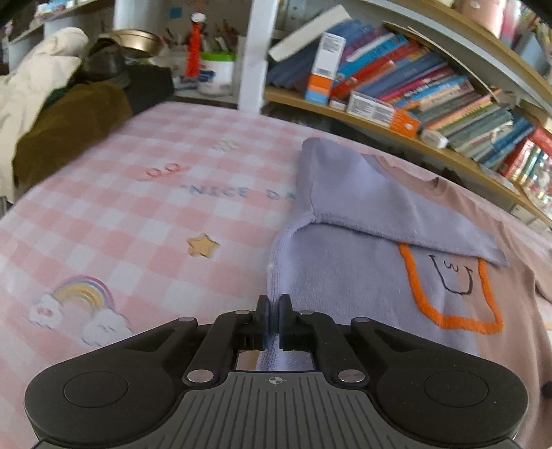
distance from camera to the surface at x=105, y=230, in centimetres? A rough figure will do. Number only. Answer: 20
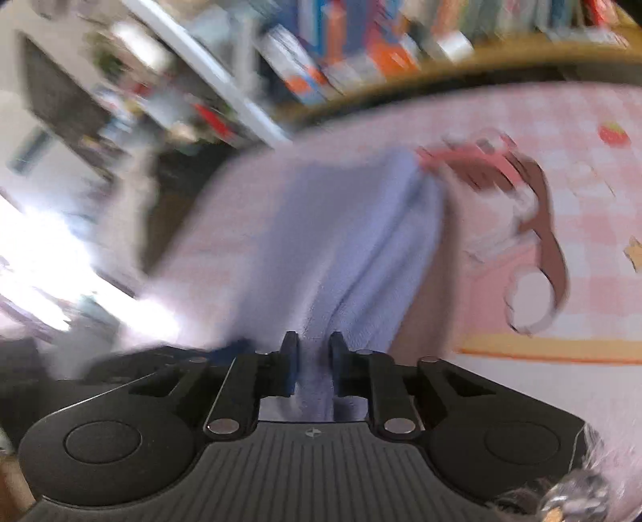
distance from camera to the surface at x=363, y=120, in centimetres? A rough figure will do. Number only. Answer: 41
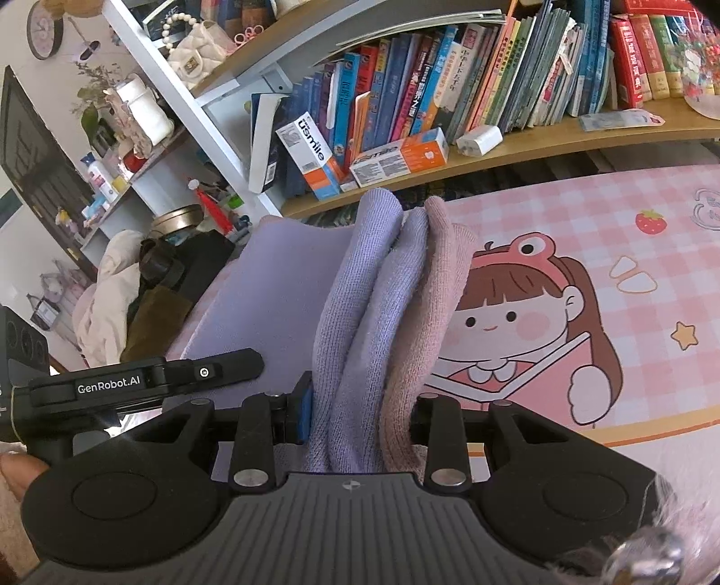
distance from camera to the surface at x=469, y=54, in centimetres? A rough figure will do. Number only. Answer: 34
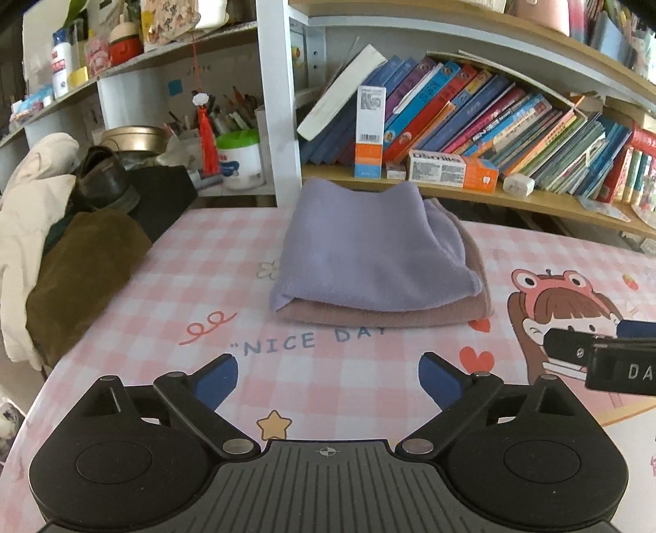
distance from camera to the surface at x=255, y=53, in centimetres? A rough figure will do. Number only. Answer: 52
